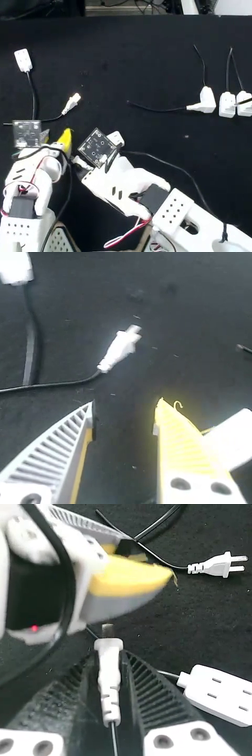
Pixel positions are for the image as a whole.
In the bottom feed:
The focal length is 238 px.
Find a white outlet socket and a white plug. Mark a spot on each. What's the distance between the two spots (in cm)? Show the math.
White outlet socket: at (221, 695), depth: about 16.8 cm
White plug: at (109, 680), depth: about 11.5 cm
Gap across the image: about 7.8 cm
Depth gap = 16.8 - 11.5 = 5.3 cm
Straight-line distance = sqrt(gap across the image^2 + depth gap^2) = sqrt(7.8^2 + 5.3^2) = 9.4 cm
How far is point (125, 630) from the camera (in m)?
0.211
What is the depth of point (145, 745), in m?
0.071
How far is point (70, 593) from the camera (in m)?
0.091
